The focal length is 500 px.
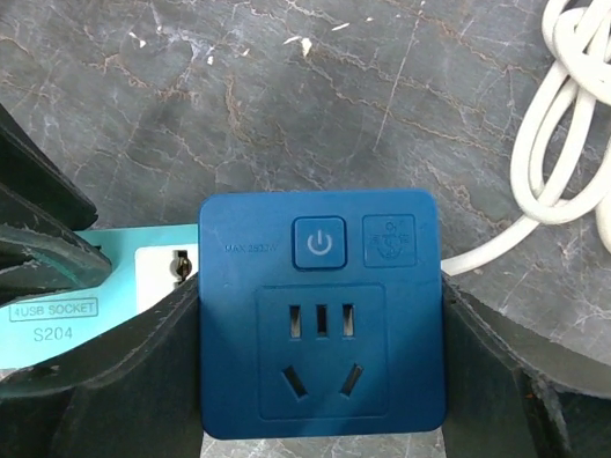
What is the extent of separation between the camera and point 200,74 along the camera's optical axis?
220 millimetres

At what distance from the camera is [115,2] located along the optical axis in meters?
0.224

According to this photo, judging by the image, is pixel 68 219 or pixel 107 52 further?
pixel 107 52

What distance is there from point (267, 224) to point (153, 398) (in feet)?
0.155

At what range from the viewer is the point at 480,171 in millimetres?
211

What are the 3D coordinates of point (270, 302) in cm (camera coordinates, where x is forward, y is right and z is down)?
(12.0, -0.8, 1.8)

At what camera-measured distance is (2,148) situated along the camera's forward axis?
143mm

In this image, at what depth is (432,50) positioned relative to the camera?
0.215 metres

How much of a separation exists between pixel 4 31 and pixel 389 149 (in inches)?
7.04

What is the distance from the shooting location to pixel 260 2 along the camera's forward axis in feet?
0.724

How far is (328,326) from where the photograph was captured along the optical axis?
0.392 ft

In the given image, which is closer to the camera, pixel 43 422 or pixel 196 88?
pixel 43 422

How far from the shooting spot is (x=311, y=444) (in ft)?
0.681

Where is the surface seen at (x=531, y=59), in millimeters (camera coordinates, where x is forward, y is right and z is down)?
(212, 99, -74)

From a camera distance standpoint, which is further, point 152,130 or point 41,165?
point 152,130

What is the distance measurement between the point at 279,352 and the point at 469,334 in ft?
0.145

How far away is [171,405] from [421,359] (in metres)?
0.057
